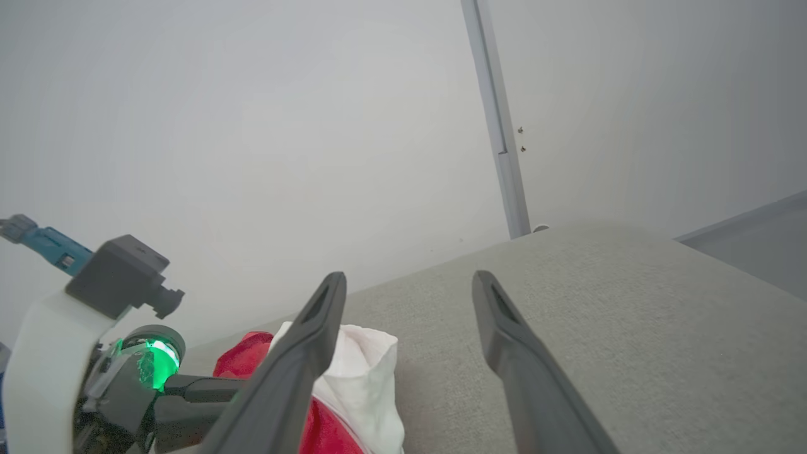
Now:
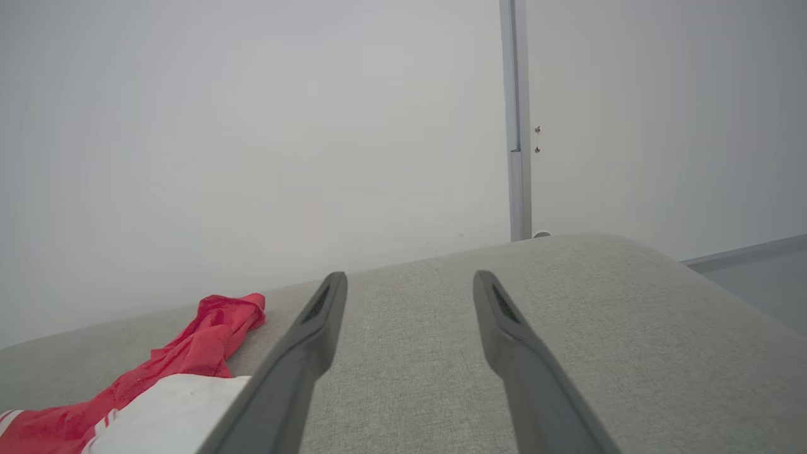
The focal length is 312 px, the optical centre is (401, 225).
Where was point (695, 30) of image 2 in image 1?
[657, 16]
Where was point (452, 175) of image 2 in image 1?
[445, 184]
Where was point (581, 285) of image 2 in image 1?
[575, 273]
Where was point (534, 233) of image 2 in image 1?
[533, 228]
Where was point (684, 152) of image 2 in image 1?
[666, 132]
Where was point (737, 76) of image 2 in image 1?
[706, 52]
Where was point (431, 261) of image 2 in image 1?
[435, 269]
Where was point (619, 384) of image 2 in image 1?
[614, 359]
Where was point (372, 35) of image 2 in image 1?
[353, 66]
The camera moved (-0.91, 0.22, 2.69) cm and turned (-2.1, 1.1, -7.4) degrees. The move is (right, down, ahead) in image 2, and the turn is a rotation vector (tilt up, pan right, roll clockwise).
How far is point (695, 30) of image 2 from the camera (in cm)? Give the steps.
Match in image 1: (657, 16)
Lens distortion: too large to triangulate
Depth by eye ≈ 52.8 cm
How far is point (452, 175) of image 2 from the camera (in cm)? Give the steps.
Match in image 1: (445, 184)
Lens distortion: small
With the camera's turn undone = (445, 184) rotated by (2.1, -1.1, 7.4) degrees = (445, 178)
Shift in x = 445 − 452 = -7 px, too small to triangulate
Depth by eye ≈ 57.7 cm
